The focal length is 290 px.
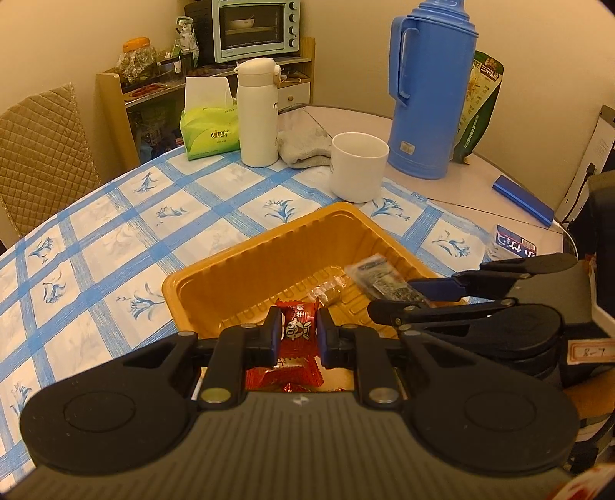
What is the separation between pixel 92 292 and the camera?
29.1 centimetres

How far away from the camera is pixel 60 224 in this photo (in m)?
0.378

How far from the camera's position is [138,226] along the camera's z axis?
14.92 inches

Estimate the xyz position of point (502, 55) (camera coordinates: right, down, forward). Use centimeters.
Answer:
(66.7, -61.7, 60.6)

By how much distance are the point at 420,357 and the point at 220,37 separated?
3.968ft

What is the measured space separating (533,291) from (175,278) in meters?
0.268

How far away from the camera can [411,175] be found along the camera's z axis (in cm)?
49.2

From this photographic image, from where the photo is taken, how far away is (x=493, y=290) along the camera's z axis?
0.544ft

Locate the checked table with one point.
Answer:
(115, 239)

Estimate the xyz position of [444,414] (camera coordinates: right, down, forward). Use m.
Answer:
(0.032, 0.037, 0.048)

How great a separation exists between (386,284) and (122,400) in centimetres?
19.8

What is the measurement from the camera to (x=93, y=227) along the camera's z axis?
376 mm

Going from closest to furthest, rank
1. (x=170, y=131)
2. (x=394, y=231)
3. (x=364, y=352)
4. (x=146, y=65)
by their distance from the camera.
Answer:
(x=364, y=352) < (x=394, y=231) < (x=146, y=65) < (x=170, y=131)

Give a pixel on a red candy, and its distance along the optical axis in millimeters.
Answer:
(298,332), 140 millimeters

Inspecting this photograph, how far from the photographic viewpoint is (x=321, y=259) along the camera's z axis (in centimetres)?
32.2

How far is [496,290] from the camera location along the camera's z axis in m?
0.163

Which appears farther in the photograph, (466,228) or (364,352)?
(466,228)

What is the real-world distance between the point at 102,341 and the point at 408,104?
1.833 feet

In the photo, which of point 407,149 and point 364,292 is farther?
point 407,149
